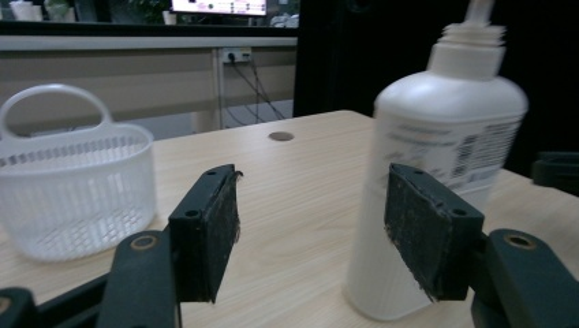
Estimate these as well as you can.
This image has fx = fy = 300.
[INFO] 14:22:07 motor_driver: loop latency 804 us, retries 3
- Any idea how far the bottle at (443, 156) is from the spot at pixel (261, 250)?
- Just about 20.1 cm.
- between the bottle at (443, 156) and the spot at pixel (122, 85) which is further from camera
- The spot at pixel (122, 85), by depth.
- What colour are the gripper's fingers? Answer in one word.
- Black
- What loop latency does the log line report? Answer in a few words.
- 804 us
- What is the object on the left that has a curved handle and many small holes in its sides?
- It is a small plastic basket.
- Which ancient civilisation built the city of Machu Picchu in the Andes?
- The Inca civilisation built Machu Picchu.
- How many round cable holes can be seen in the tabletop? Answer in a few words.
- Just one.
